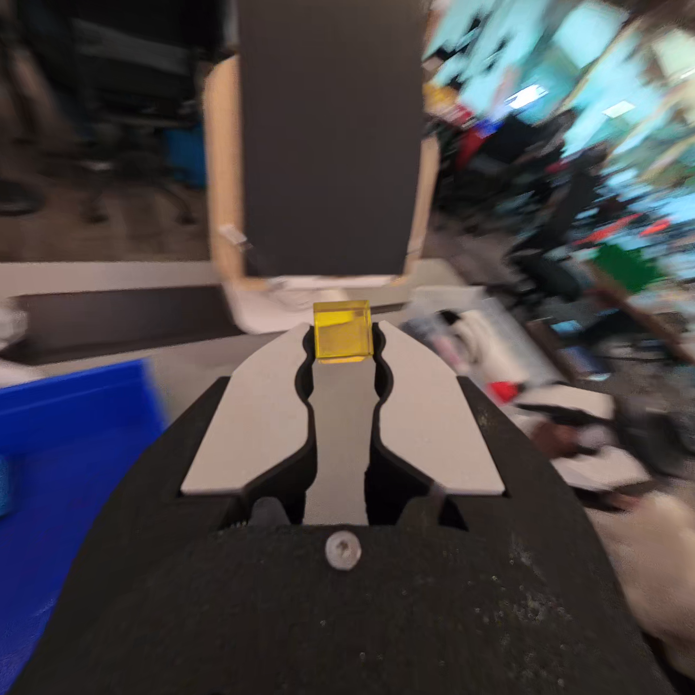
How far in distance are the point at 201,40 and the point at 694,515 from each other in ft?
6.513

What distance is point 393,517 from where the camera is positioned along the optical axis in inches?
14.82

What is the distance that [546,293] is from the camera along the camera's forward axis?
2011mm

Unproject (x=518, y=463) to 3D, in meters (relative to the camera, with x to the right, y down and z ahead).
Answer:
(0.039, 0.027, 0.067)

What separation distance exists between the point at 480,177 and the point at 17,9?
2985 millimetres

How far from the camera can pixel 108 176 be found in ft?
5.211

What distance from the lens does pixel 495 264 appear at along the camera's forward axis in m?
2.996

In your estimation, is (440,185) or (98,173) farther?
(440,185)

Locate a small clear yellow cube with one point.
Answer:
(343,331)

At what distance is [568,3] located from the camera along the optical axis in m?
4.762

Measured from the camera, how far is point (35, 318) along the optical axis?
0.368 metres

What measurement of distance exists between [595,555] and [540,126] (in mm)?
3330

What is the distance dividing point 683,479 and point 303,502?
1.191 feet

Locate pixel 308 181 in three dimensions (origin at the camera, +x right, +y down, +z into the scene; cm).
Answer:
(-4.8, -20.6, 36.3)

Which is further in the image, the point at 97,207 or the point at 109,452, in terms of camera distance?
the point at 97,207

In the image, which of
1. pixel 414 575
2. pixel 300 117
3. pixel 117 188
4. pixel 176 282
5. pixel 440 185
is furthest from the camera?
pixel 440 185

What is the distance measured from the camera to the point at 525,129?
2358 millimetres

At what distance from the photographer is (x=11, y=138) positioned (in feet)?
4.921
